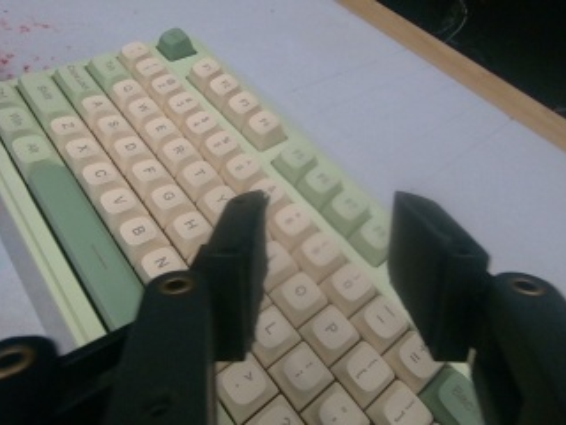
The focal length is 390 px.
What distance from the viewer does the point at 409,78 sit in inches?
13.08

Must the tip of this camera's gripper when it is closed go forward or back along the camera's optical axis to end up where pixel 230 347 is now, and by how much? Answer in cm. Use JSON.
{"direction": "back", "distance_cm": 3.4}

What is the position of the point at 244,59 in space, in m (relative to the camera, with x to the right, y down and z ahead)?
(-0.030, -0.123, 0.309)

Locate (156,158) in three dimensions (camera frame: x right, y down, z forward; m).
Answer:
(-0.063, -0.027, 0.195)

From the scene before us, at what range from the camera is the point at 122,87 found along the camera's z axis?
21.4 centimetres

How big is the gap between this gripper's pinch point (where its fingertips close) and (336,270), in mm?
55

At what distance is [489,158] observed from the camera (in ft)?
0.921

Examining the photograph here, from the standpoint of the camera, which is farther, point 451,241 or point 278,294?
point 278,294

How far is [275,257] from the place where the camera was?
0.162m

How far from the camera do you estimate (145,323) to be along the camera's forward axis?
0.206 feet

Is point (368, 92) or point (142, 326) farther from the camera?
point (368, 92)

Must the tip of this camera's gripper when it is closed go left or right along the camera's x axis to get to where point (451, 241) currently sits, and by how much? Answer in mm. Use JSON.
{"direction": "right", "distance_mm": 21}

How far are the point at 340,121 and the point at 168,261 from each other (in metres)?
0.174

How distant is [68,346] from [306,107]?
0.210m

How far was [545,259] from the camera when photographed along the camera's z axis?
22.7 cm

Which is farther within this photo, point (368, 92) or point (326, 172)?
point (368, 92)

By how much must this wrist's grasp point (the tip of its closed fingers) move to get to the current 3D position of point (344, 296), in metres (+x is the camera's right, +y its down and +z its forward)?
(0.011, 0.027, 0.041)

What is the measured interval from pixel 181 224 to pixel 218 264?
0.098m

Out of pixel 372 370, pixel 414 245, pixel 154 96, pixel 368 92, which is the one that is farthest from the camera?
pixel 368 92

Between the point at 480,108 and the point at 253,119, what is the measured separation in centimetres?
22.1

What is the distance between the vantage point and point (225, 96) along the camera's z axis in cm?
21.6

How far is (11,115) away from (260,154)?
0.124 meters

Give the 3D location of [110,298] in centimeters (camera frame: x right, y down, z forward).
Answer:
(-6.4, 3.2, 14.4)

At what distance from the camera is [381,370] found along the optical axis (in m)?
0.139

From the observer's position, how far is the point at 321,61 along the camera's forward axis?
1.071 feet

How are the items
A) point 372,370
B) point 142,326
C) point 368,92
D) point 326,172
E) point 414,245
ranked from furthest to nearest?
1. point 368,92
2. point 326,172
3. point 372,370
4. point 414,245
5. point 142,326

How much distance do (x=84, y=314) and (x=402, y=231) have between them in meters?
0.122
